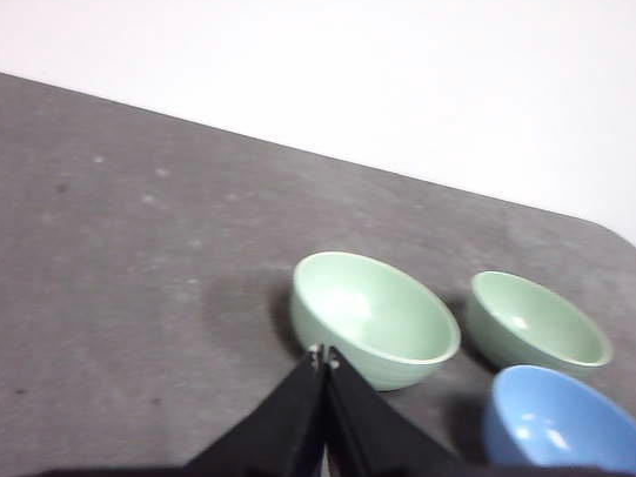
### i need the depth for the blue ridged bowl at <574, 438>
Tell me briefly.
It's about 419 millimeters away.

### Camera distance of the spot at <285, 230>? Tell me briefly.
It's about 593 millimeters away.

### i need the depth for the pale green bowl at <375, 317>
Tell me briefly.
467 millimeters, roughly.

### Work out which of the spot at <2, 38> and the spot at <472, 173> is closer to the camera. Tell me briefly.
The spot at <2, 38> is nearer.

